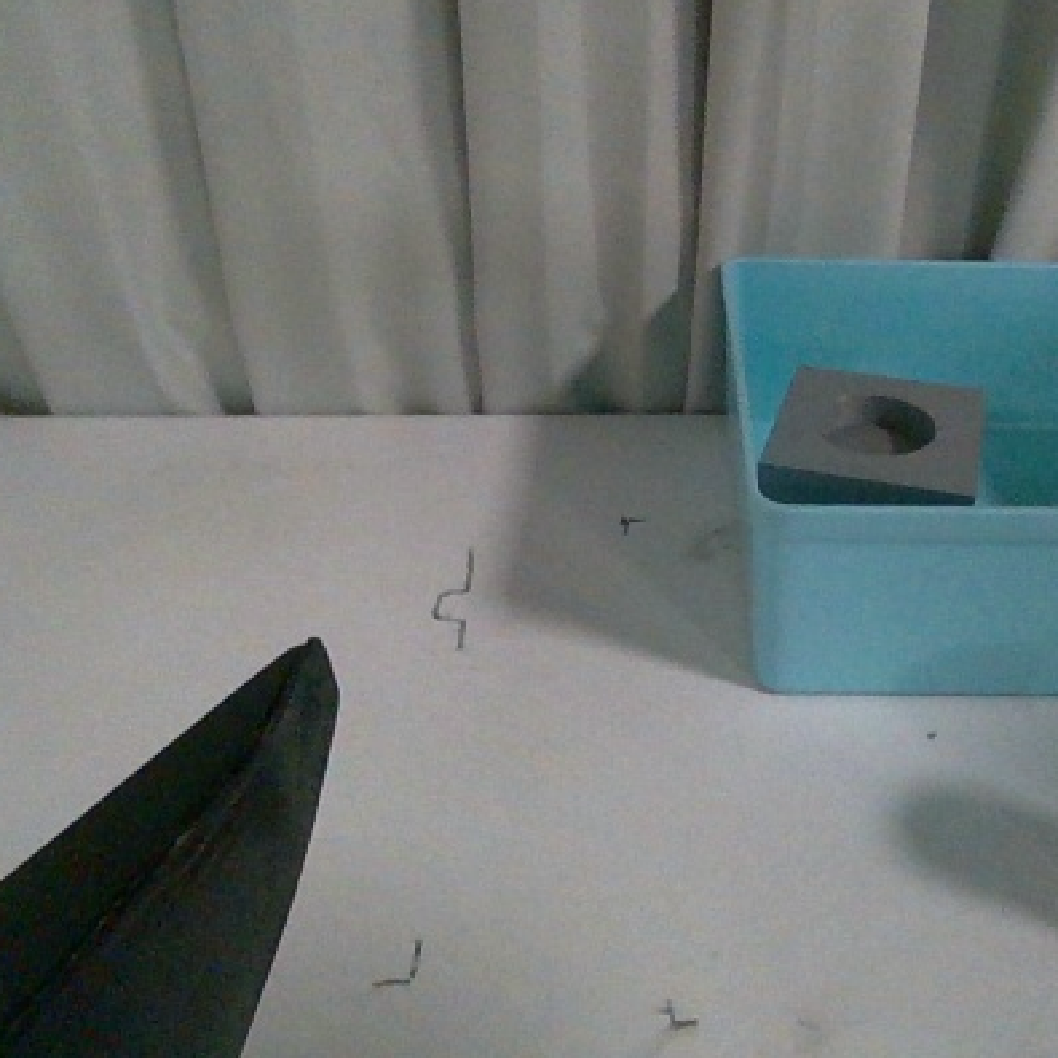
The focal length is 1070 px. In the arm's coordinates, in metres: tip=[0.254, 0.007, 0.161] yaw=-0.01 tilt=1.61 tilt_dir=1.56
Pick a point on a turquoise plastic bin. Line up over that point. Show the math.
Turquoise plastic bin: at (1021, 622)
Going straight down, the gripper lands: below the picture
Error right in the picture ≈ 0.148 m
Error up in the picture ≈ 0.260 m
Picture right, in the arm's axes = (cos(yaw), sin(yaw)) = (cos(-0.01), sin(-0.01)) = (1.000, -0.010)
Picture up, in the arm's axes = (-sin(yaw), cos(yaw)) = (0.010, 1.000)
Move = error right × picture right + error up × picture up = 0.148 × (1.000, -0.010) + 0.260 × (0.010, 1.000) = (0.151, 0.259) m
Goal = tip + move = (0.254, 0.007) + (0.151, 0.259) = (0.405, 0.266) m
Length of the move = √(0.151² + 0.259²) = 0.300 m
Lined up already (within 0.02 m)? 0.300 ≥ 0.02, so no
